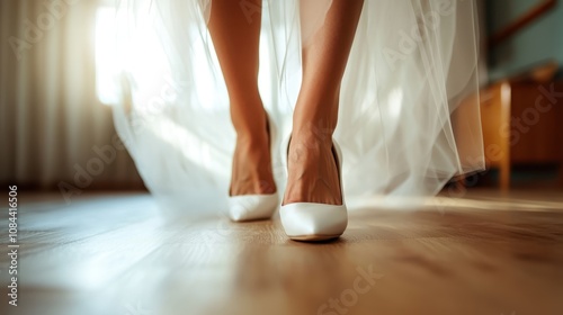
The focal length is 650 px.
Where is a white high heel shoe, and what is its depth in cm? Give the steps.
Pixel: (255, 200)
Edge pixels: (247, 219), (275, 126)
Apparent size = √((275 - 247)² + (219 - 126)²) = 97 px
Physical size ≈ 15.5 cm
Depth = focal length · physical size / apparent size = 650 · 15.5 / 97 = 103.9 cm
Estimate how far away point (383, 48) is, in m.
1.127
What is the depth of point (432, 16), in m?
1.073
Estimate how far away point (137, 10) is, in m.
1.072
